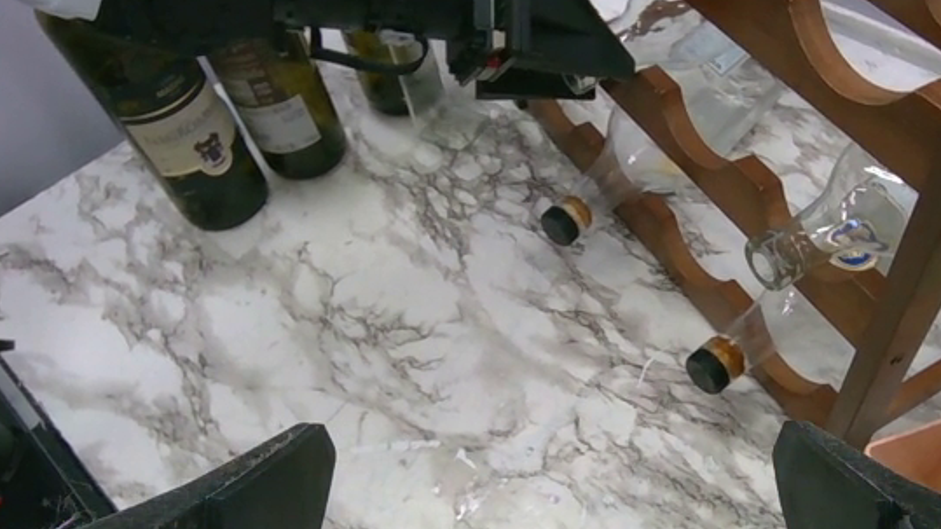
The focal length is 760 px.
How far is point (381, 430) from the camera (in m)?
0.51
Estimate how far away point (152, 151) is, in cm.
54.5
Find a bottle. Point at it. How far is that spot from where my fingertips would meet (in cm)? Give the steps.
Where the fingertips would meet: at (555, 438), depth: about 14.9 cm
Bottle: at (149, 84), depth: about 50.7 cm
Forward = object depth - fingertip depth = 50.7 - 14.9 = 35.8 cm
Right of the fingertips: about -28.7 cm
Down from the fingertips: about -19.3 cm
Distance = sqrt(forward^2 + right^2 + down^2) = sqrt(35.8^2 + (-28.7)^2 + (-19.3)^2) = 49.8 cm
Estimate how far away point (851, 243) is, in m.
0.37
